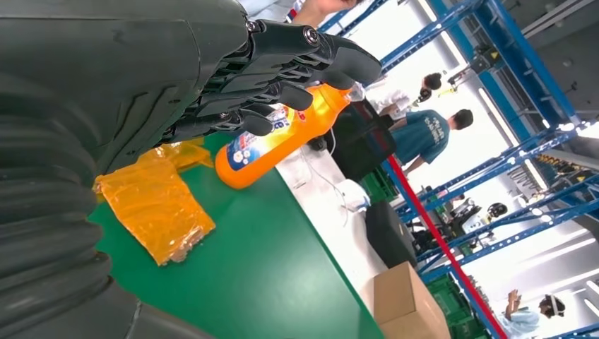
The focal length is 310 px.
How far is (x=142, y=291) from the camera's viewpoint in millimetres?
329

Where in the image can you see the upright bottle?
(282, 138)

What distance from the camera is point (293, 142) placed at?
513 millimetres

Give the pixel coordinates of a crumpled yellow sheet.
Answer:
[156, 205]
